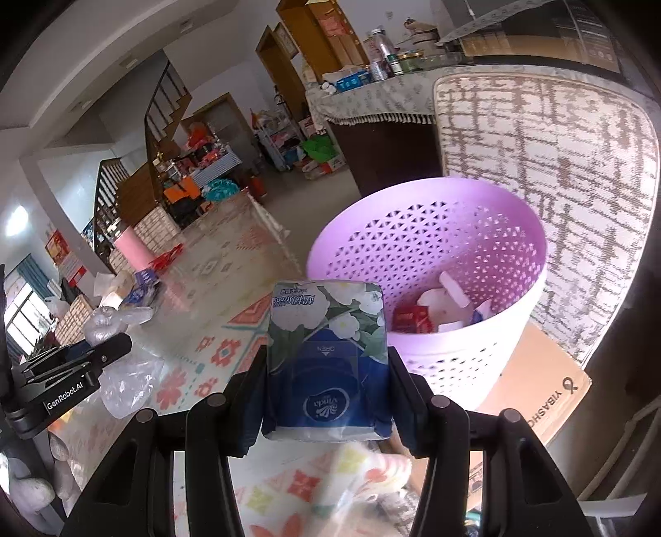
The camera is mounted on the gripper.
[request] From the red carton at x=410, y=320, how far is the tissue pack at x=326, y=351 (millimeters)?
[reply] 250 millimeters
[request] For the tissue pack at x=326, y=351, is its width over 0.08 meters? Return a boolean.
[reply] false
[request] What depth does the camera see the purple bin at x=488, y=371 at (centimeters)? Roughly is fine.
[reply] 17 centimeters
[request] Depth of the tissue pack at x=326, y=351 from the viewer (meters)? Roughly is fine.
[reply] 0.10 meters
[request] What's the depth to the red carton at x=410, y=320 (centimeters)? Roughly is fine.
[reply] 32 centimeters
